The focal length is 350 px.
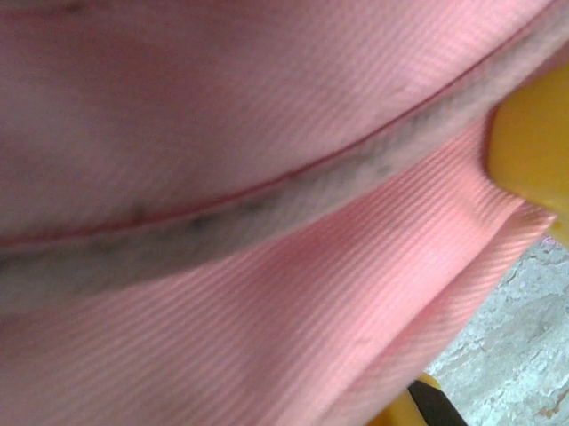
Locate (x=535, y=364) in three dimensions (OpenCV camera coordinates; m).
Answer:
(0.092, 0.056, 0.128)

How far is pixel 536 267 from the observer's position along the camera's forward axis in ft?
0.41

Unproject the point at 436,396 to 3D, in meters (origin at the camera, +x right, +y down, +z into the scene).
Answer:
(0.025, 0.031, 0.058)

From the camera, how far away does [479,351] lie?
0.12 metres

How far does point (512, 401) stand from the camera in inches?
4.92

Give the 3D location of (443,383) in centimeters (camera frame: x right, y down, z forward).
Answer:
(5.1, 5.7, 11.5)

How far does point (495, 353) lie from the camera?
0.12 metres

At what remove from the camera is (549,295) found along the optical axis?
5.09 inches

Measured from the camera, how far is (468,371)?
118 millimetres

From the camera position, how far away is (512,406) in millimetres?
125

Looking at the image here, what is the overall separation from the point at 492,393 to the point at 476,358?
0.02 meters

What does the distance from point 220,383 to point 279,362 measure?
0.41 inches

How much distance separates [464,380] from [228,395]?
0.10 m

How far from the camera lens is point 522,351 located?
0.13 meters

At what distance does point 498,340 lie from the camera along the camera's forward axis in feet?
0.40
